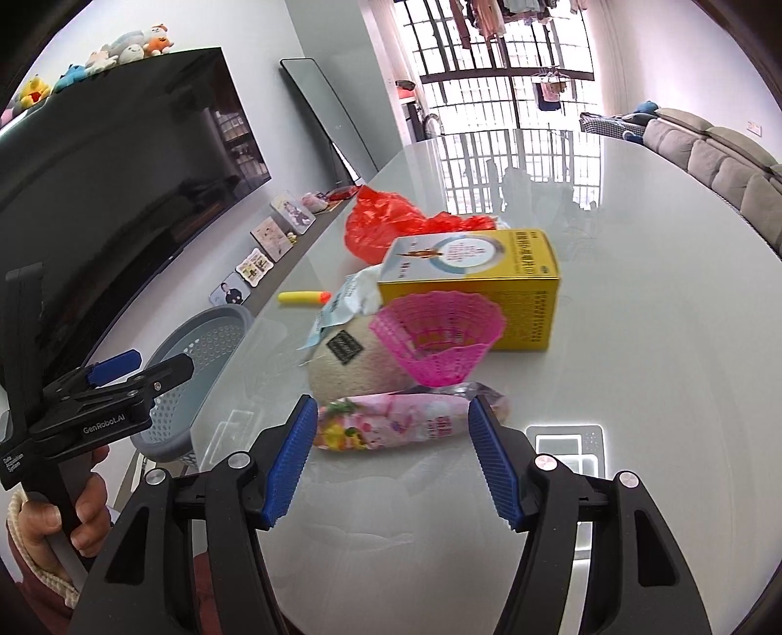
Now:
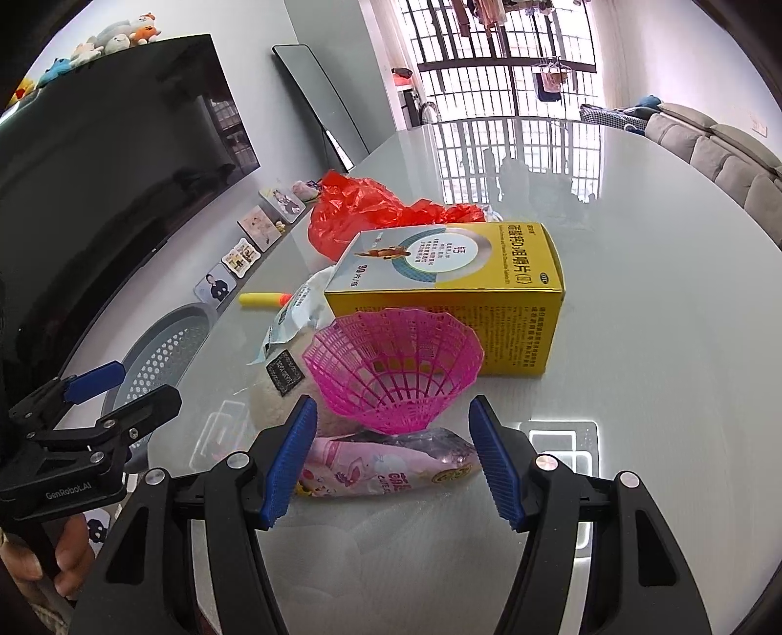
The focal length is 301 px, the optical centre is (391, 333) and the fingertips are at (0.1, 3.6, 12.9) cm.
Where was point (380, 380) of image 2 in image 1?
[426, 349]
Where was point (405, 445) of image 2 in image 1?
[449, 395]
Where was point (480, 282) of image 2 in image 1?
[497, 273]
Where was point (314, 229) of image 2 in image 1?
[350, 236]
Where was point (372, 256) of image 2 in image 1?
[411, 256]
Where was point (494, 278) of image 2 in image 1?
[507, 270]
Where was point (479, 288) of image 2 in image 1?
[497, 278]
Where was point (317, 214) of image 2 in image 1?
[352, 223]
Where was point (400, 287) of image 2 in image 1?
[438, 278]
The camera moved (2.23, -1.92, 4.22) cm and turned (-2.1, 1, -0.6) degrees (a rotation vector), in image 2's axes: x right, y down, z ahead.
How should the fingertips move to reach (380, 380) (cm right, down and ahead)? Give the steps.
In image 1: (426, 349)
Lens distortion: small
With the camera's turn undone = (426, 349) rotated by (2.1, -1, 0.6) degrees = (421, 338)
Disparity in y = 338 − 380 = -42 px
Pixels from centre = 338 − 333 = 5 px
Depth = (focal length × move down − pixels from centre × move ahead) ÷ disparity = (301 × (-1.92) − 5 × 4.22) ÷ (-42) = (-577.92 − 21.1) ÷ (-42) = -599.02 ÷ (-42) = 14.3 cm
Right of the camera = (x − centre x) × depth ÷ focal length = (380 − 391) × 14.3 ÷ 301 = -0.5 cm
Down from the camera = (y − centre y) × depth ÷ focal length = (380 − 333) × 14.3 ÷ 301 = 2.2 cm
Offset = (right, down, depth) − fingertips = (-0.5, 2.2, 14.3) − (0.1, 3.6, 12.9) = (-0.6, -1.4, 1.4) cm
Between the fingers? no
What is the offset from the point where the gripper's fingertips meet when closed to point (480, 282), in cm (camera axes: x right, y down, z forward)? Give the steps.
In image 1: (497, 273)
Lens distortion: too large to triangulate
Depth ≈ 12.9 cm
Right of the camera ≈ 4.0 cm
Down from the camera ≈ -2.3 cm
Offset = (right, down, depth) − fingertips = (4.0, -2.3, 12.9) − (0.1, 3.6, 12.9) = (3.9, -5.9, 0.0) cm
Between the fingers? no
